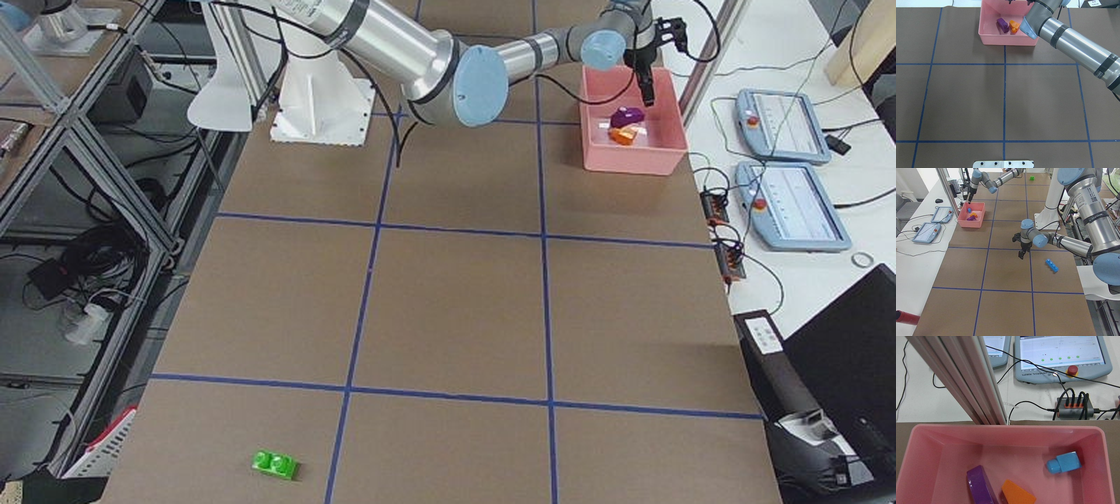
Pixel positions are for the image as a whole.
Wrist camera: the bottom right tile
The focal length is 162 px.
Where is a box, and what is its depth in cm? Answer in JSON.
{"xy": [948, 437], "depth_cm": 34.1}
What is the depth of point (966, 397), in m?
0.233
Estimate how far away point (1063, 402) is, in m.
0.481
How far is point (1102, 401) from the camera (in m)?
0.492
